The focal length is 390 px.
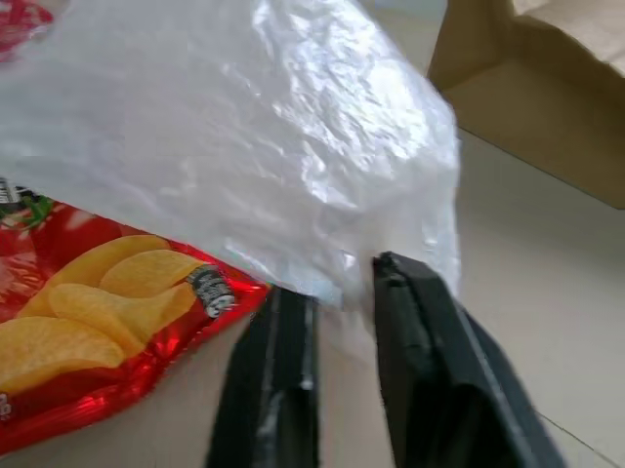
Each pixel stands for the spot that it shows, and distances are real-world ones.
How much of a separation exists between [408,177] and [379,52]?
3.6 cm

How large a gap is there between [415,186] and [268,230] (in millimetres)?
39

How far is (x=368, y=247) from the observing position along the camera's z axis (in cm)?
8.5

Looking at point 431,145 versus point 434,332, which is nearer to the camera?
point 434,332

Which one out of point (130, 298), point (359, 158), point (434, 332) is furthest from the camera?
point (130, 298)

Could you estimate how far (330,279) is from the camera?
8.0 centimetres

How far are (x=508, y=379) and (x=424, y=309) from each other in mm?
17

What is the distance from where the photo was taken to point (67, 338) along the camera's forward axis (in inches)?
4.53

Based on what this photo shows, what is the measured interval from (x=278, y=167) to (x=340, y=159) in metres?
0.014

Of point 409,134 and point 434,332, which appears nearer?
point 434,332

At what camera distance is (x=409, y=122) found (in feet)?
0.315

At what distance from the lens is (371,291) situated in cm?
8.3

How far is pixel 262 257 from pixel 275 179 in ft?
0.055

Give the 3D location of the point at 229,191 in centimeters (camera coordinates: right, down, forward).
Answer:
(-1.6, -0.9, 8.0)

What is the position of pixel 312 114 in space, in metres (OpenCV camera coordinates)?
(0.001, -0.027, 0.087)

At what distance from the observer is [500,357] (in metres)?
0.064

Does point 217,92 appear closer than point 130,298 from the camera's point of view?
Yes

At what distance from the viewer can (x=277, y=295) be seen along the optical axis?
7.1 centimetres

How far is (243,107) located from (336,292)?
4.5 cm

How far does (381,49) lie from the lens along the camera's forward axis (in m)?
0.101

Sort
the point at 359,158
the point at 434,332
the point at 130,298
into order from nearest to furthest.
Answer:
the point at 434,332 → the point at 359,158 → the point at 130,298

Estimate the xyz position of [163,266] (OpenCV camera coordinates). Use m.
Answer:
(-0.049, 0.011, 0.130)

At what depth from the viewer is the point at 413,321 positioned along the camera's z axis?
67 millimetres
